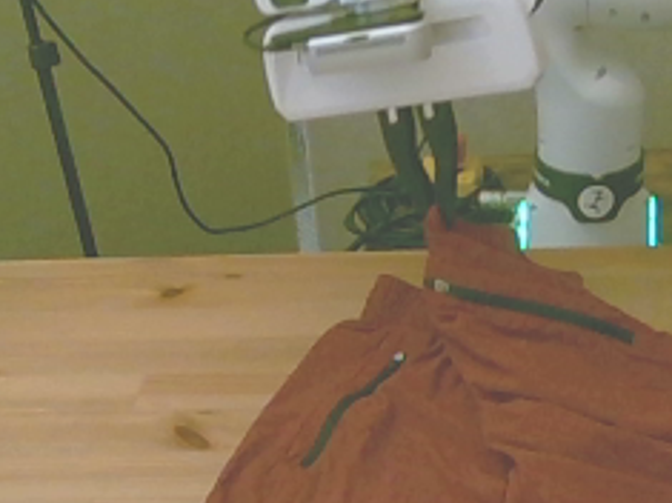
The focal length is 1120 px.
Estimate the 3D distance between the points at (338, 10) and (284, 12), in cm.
3.9
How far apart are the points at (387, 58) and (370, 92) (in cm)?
2.9
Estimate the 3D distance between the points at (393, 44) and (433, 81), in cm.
3.7
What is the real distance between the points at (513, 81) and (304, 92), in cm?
15.4
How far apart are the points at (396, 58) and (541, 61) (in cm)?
10.0
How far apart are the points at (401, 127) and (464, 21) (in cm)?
9.3
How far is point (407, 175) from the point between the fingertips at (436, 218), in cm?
4.3
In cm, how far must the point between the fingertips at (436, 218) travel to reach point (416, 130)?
7.5
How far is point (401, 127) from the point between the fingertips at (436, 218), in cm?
7.8
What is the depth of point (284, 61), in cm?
79.2
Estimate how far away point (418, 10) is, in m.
0.744
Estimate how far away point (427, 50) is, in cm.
75.7
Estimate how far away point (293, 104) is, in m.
0.807
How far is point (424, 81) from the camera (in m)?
0.769
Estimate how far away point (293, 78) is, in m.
0.797
